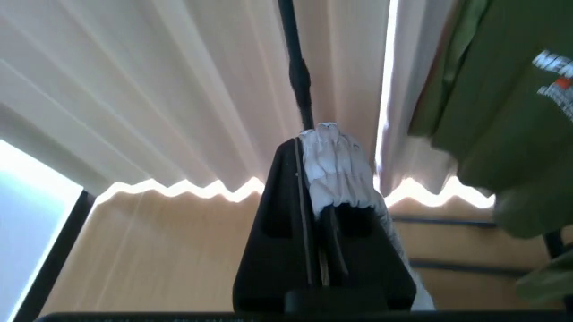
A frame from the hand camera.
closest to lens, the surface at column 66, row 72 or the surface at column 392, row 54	the surface at column 392, row 54
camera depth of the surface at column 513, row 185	61.5 centimetres
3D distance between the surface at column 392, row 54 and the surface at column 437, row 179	60.0 centimetres
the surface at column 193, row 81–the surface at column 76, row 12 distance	28.3 centimetres
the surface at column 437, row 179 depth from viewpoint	101.9 centimetres
